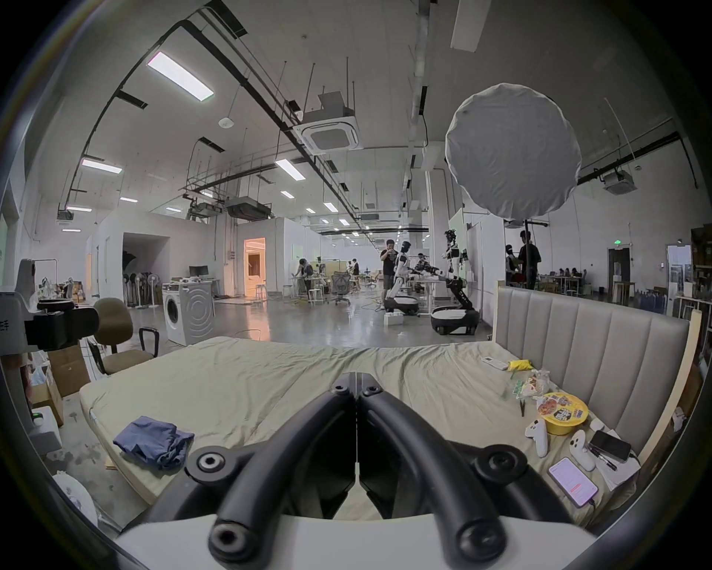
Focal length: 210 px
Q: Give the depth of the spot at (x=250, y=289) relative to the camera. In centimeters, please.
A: About 745.8 centimeters
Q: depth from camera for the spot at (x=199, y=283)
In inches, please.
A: About 93.2 inches
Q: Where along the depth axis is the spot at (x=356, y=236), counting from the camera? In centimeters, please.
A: About 758.6 centimeters
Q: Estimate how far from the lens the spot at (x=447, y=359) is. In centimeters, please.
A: About 97.9 centimeters
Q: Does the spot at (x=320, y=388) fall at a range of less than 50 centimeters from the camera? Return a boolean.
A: False
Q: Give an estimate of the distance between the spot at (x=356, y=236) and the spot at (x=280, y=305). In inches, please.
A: About 145.8 inches
